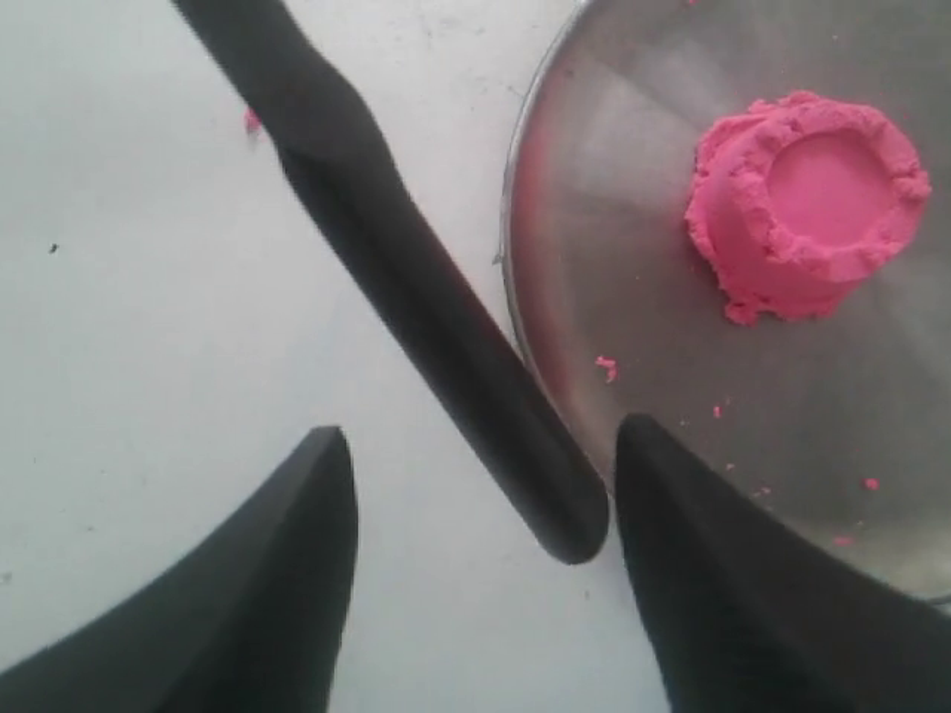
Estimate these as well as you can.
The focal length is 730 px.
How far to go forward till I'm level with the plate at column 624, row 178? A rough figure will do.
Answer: About 0.17 m.
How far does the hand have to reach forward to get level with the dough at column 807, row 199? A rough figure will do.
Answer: About 0.14 m.
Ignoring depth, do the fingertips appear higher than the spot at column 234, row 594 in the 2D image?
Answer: Yes.
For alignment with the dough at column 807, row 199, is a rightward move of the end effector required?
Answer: Yes.
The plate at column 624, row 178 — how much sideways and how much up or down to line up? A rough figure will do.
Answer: 0.06 m right; 0.03 m up.
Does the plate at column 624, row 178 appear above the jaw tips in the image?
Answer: Yes.
